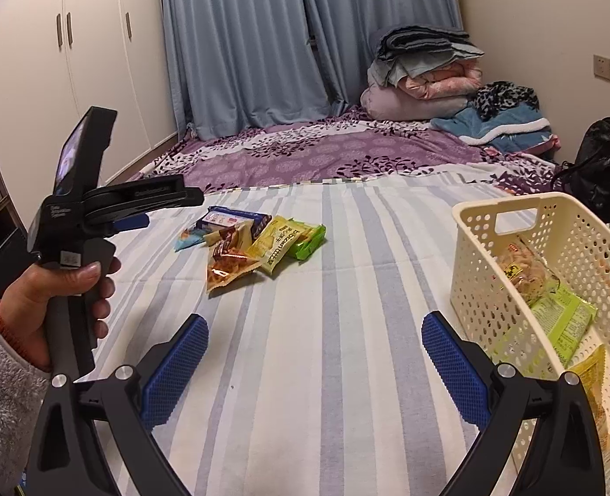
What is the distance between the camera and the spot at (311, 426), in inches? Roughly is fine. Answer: 7 in, roughly.
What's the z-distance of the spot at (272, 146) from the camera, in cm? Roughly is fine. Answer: That's 111 cm.
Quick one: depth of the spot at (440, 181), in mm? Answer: It's about 663 mm away.
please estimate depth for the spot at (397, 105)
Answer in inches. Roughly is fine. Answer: 45 in.
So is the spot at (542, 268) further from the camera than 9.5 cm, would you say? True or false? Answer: true
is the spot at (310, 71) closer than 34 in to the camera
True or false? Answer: false
